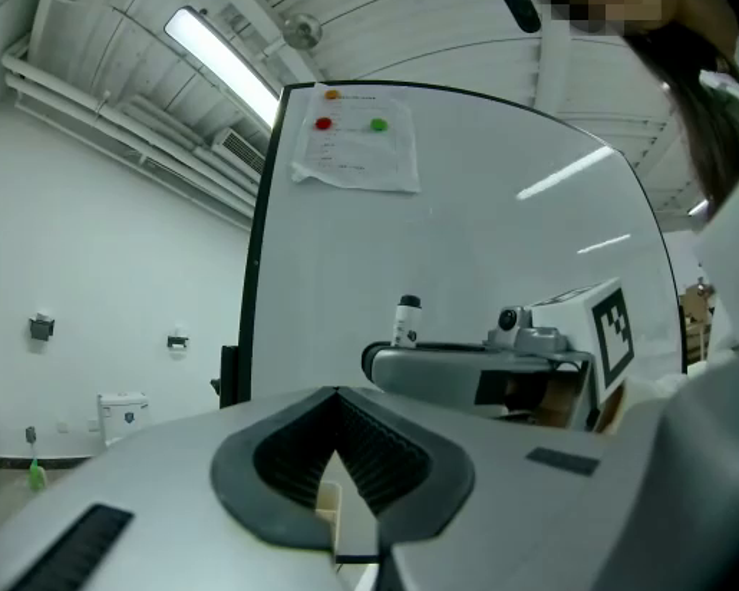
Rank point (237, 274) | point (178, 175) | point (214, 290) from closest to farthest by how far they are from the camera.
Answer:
point (178, 175) → point (214, 290) → point (237, 274)

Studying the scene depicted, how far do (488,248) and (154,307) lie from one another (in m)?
2.194

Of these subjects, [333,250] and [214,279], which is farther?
[214,279]

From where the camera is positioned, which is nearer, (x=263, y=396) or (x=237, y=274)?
(x=263, y=396)

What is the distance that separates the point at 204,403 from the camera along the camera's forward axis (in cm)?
163.5

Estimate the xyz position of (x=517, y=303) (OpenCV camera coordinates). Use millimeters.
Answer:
(215, 13, 293)

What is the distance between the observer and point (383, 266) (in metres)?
0.284

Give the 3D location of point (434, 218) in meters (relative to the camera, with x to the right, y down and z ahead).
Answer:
(0.096, -0.111, 0.305)

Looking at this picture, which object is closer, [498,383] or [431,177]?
[498,383]

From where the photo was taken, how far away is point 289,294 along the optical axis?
0.265 m

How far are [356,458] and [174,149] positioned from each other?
2162 millimetres

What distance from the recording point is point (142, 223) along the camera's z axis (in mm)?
1174

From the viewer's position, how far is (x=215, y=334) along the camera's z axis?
1.878 meters

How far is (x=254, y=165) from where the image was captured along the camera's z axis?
1.655 metres

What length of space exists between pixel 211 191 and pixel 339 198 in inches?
83.81

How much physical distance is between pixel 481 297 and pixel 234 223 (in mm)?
2647

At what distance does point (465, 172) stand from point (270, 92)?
1412 millimetres

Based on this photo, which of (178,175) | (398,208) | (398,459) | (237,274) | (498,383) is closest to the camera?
(398,459)

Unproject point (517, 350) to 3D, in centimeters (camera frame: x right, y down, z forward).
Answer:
(10.9, 4.0, 14.5)

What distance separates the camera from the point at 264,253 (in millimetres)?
271

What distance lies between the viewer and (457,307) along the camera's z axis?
283 millimetres

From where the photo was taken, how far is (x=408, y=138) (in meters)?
0.334

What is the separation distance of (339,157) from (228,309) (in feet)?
7.666
